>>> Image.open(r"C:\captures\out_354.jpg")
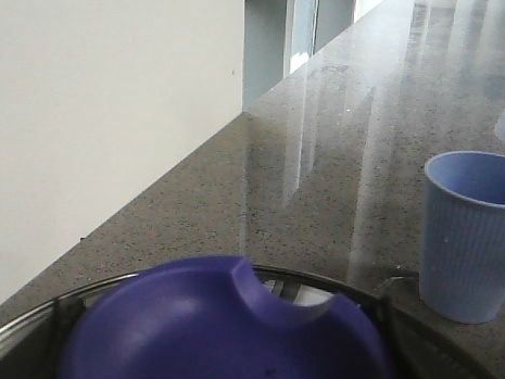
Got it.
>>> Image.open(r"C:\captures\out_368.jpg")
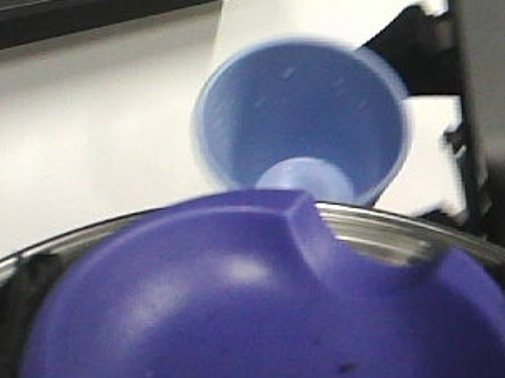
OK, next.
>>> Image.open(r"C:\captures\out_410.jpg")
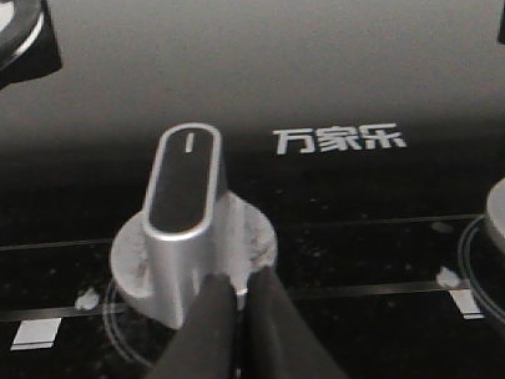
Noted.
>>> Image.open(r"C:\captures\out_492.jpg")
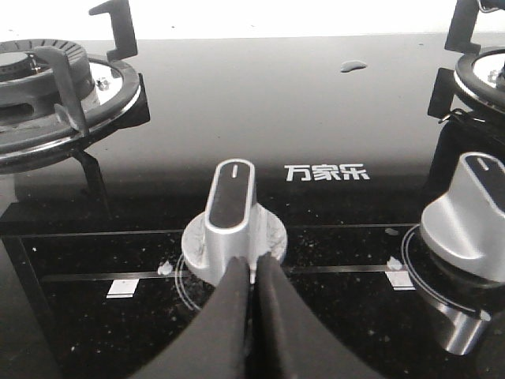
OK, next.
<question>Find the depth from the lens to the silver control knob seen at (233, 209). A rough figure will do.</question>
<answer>0.14 meters.</answer>
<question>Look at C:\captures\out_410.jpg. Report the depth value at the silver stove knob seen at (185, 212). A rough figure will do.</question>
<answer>The camera is 0.14 meters from the silver stove knob seen at (185, 212).</answer>
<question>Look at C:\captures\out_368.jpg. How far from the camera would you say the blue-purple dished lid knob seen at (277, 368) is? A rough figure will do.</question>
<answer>It's roughly 0.09 meters from the lens.</answer>
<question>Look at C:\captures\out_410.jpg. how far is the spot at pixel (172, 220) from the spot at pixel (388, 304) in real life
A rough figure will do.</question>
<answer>I'd say 0.07 meters.</answer>
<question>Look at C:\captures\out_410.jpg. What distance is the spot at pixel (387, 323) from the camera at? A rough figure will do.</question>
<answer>Approximately 0.17 meters.</answer>
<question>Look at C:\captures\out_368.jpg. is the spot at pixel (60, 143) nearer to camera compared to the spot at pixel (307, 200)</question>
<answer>No.</answer>
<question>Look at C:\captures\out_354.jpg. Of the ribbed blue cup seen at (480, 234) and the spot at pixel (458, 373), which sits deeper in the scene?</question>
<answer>I think the ribbed blue cup seen at (480, 234).</answer>
